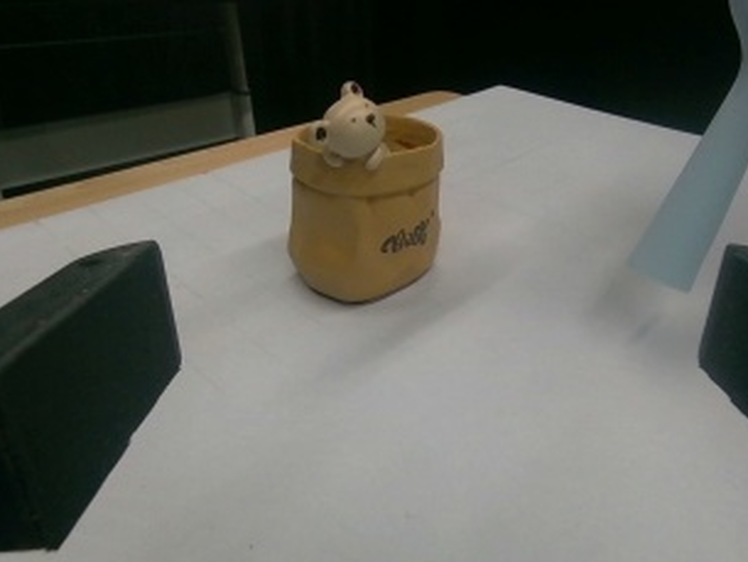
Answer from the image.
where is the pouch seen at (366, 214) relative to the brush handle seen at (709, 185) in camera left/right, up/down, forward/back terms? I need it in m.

Left by 0.154 m, then down by 0.011 m, then forward by 0.017 m.

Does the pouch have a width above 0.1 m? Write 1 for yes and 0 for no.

0

